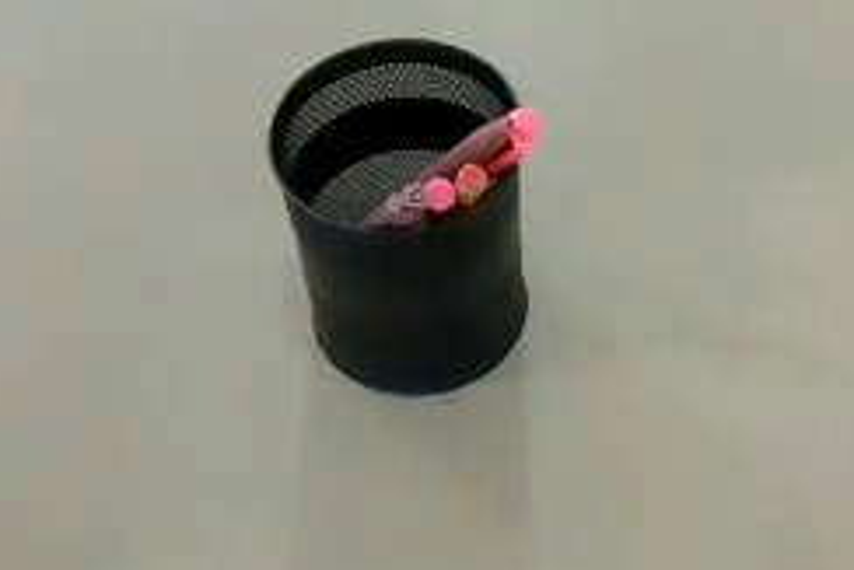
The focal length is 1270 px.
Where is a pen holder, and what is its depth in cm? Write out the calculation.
Position in the image: (414, 305)
Endpoints: (389, 43), (408, 393)
Apparent size = √((408 − 389)² + (393 − 43)²) = 351 px
True size ≈ 12.4 cm
Distance = focal length × true size ÷ apparent size = 1270 × 12.4 ÷ 351 = 44.9 cm
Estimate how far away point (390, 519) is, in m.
0.439
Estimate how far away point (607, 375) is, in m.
0.454
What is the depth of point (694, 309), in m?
0.463
